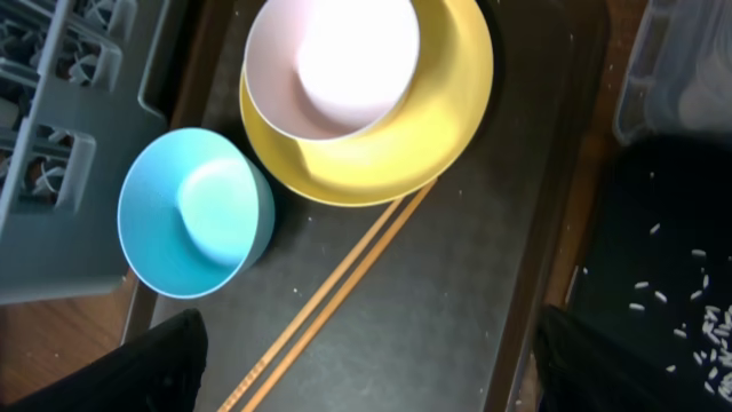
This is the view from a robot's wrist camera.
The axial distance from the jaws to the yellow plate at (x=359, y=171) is 18.8 centimetres.
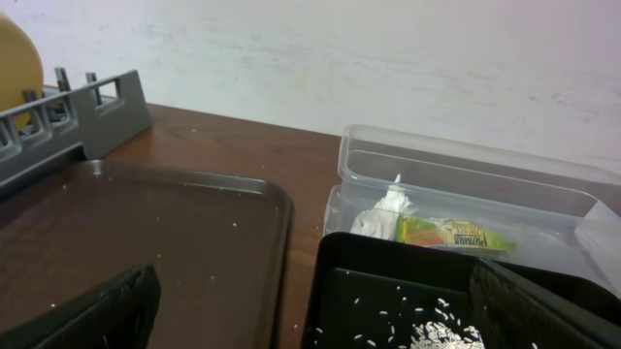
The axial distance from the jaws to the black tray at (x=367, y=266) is 17.7 centimetres.
